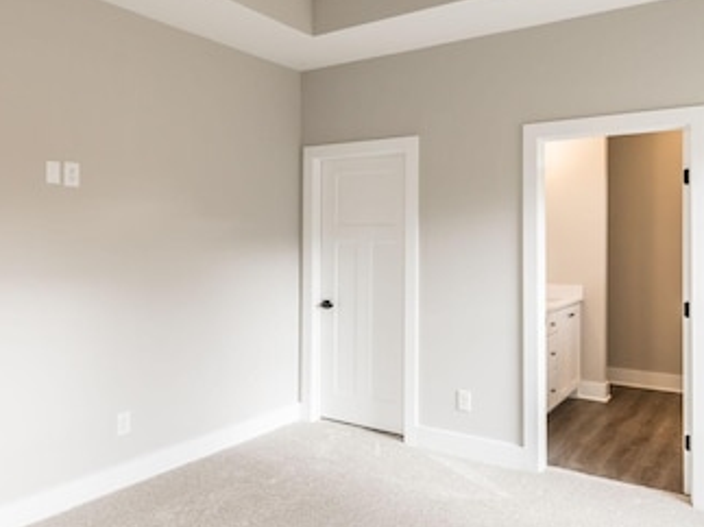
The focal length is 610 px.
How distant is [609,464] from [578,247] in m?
2.23

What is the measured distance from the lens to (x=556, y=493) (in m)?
3.32

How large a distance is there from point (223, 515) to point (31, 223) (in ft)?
5.62

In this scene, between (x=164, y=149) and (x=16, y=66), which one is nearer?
(x=16, y=66)

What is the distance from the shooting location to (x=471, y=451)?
12.7 ft

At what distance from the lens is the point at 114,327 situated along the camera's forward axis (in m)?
3.38

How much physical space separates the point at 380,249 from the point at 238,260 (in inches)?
38.7

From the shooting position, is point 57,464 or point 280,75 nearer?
point 57,464

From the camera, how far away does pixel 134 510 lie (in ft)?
10.4

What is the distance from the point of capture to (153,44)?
11.5ft

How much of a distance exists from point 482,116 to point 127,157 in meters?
2.11

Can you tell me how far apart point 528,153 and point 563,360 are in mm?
2022

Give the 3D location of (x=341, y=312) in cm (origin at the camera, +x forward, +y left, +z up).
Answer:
(454, 8, -36)

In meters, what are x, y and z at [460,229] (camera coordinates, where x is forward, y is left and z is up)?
(3.86, -0.69, 0.22)

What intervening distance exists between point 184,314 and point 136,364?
16.3 inches

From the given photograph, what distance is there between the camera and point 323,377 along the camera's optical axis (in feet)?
15.2

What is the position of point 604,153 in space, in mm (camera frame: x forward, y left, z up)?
(5174, -2164, 946)

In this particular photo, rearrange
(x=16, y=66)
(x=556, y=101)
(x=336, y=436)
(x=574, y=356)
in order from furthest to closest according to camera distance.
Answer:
(x=574, y=356) → (x=336, y=436) → (x=556, y=101) → (x=16, y=66)

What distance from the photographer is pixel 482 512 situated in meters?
3.10

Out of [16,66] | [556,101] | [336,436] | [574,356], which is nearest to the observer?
[16,66]

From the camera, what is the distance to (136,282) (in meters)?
3.48

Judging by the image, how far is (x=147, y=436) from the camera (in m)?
3.58
